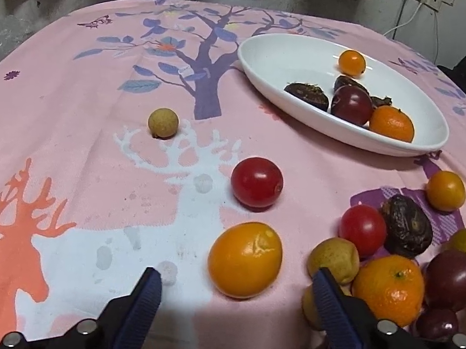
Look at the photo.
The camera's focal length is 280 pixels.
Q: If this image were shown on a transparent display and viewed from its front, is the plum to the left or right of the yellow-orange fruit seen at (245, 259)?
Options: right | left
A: right
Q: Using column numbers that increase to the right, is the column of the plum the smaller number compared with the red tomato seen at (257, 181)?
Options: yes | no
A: no
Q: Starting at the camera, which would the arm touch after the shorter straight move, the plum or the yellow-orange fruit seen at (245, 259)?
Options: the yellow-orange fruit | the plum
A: the yellow-orange fruit
